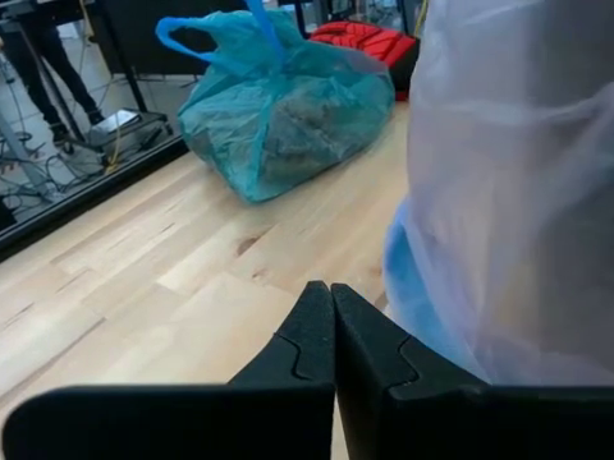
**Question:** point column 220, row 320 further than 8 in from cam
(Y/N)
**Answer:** Y

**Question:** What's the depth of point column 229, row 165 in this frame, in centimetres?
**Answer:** Point column 229, row 165 sits about 39.5 cm away.

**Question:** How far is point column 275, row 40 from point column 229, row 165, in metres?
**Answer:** 0.142 m

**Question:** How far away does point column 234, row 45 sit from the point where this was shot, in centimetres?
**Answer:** Depth: 48.5 cm.

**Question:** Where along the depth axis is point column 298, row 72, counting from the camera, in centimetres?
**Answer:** It's about 43.6 cm away.

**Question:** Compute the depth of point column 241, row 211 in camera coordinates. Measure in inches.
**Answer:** Roughly 15.8 in.

